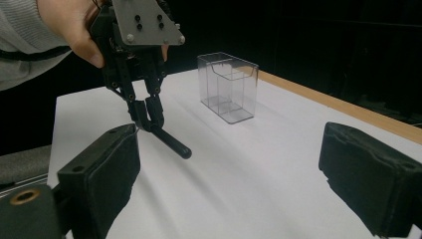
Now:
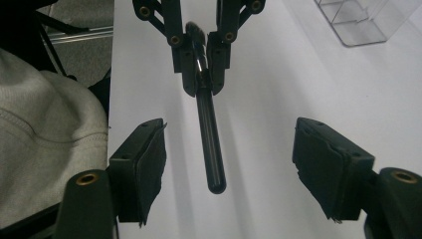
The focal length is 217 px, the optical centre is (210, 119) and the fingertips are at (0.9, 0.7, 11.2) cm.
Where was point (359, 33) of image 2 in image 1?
[236, 115]
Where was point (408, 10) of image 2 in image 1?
[253, 97]
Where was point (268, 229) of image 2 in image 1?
out of view
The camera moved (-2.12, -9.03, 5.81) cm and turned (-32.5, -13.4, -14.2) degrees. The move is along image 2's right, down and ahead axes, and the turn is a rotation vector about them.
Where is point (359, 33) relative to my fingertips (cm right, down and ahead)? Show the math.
Match in image 1: (236, 115)
Lens distortion: small
Without the rotation = (236, 115) rotated by (32.5, 13.4, 14.2) degrees = (320, -12)
Disparity in y = -12 − 33 = -45 px
Pixels from centre = -12 − 119 = -131 px
Depth = (focal length × move down − pixels from centre × move ahead) ÷ disparity = (217 × (-9.03) − (-131) × 5.81) ÷ (-45) = (-1959.51 − (-761.11)) ÷ (-45) = -1198.4 ÷ (-45) = 26.6 cm
Right of the camera ≈ 18.5 cm
Down from the camera ≈ -10.7 cm
Offset = (right, down, depth) − fingertips = (18.5, -10.7, 26.6) − (0.9, 0.7, 11.2) = (17.6, -11.4, 15.4) cm
Would closing now pinch that exact spot? no
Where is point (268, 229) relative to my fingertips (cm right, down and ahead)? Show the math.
Match in image 1: out of view, so can't triangulate
Depth ≈ 17.5 cm
Right of the camera = (x − centre x) × depth ÷ focal length = (268 − 210) × 17.5 ÷ 217 = 4.7 cm
Down from the camera = (y − centre y) × depth ÷ focal length = (229 − 119) × 17.5 ÷ 217 = 8.9 cm
Offset = (right, down, depth) − fingertips = (4.7, 8.9, 17.5) − (0.9, 0.7, 11.2) = (3.8, 8.2, 6.3) cm
Would closing now pinch that exact spot? no
